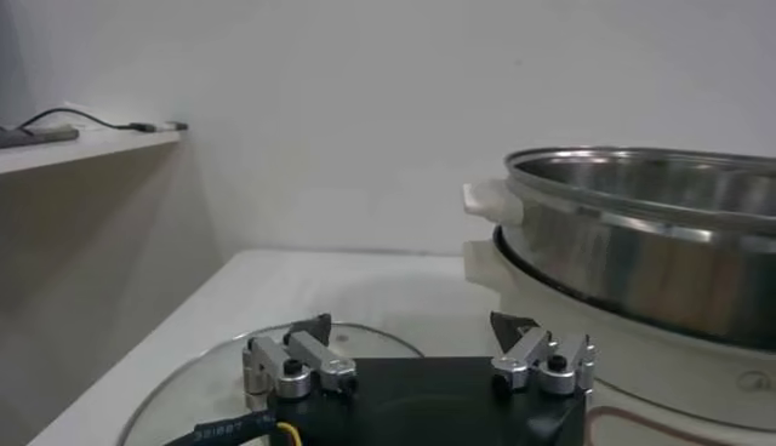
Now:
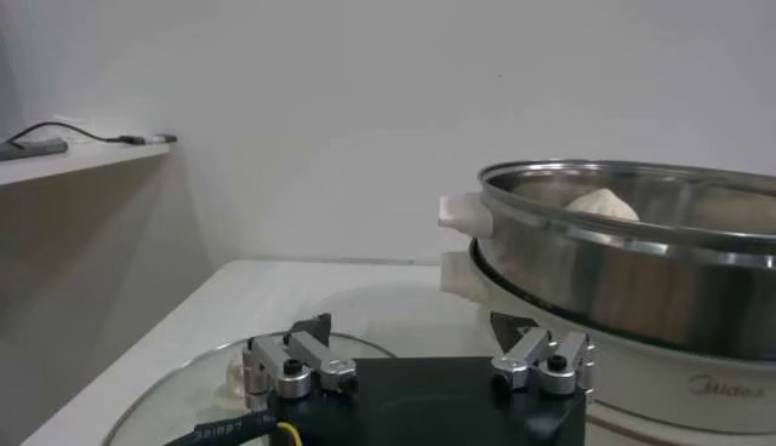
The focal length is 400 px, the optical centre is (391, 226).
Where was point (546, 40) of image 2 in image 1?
[566, 23]
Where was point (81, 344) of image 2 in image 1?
[94, 334]
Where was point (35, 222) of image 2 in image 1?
[46, 211]
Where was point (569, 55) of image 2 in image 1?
[589, 39]
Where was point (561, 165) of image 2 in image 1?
[590, 152]
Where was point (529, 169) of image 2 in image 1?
[557, 155]
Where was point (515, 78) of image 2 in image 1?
[533, 63]
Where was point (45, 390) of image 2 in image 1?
[59, 379]
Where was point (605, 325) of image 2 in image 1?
[640, 316]
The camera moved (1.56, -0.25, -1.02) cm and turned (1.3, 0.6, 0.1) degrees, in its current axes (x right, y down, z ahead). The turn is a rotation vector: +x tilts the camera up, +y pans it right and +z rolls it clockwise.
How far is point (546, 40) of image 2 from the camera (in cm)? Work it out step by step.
Match in image 1: (566, 23)
Lens distortion: small
Corrected for the turn = (566, 23) rotated by (-1.3, -0.6, -0.1) degrees = (559, 35)
Disparity in x = 559 - 546 = 13 px
Pixels from centre = 559 - 391 = 168 px
Depth = (focal length · move right - pixels from centre · move ahead) / disparity = (400 · 1.56 - 168 · (-1.02)) / 13 = (624 - (-171.36)) / 13 = 795.36 / 13 = 61.2 cm
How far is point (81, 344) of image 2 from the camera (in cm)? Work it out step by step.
Match in image 1: (94, 334)
Lens distortion: small
Corrected for the turn = (94, 334) rotated by (-1.3, -0.6, -0.1) degrees = (86, 345)
Disparity in x = 86 - 81 = 5 px, too small to triangulate
Estimated depth ≈ 81.2 cm
